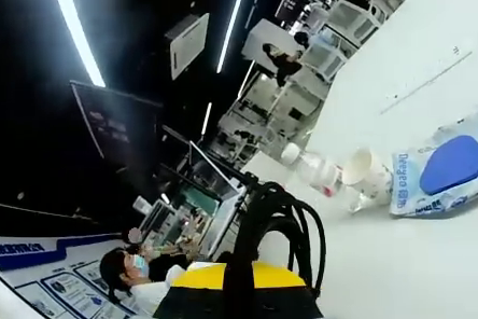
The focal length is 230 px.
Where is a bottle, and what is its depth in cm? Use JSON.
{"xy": [311, 167], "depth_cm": 35.7}
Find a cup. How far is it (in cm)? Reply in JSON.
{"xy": [366, 174], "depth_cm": 27.7}
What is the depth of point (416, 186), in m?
0.242
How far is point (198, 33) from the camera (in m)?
3.257
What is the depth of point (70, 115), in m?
2.150
